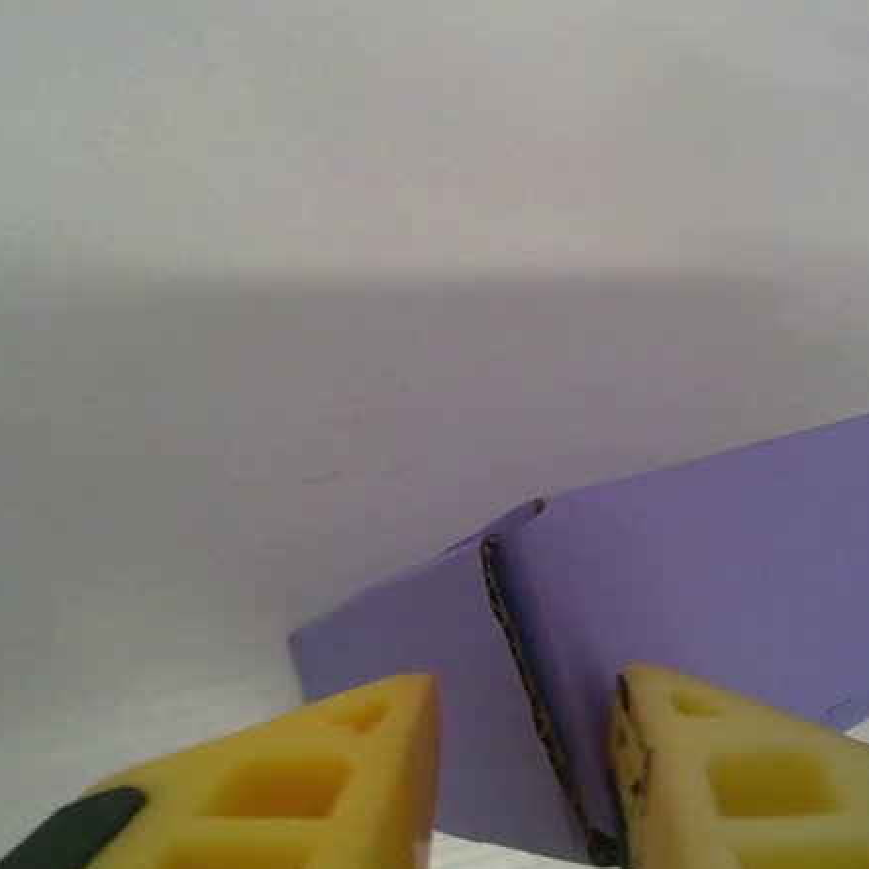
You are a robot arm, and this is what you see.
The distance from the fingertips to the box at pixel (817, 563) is 5.6 centimetres.
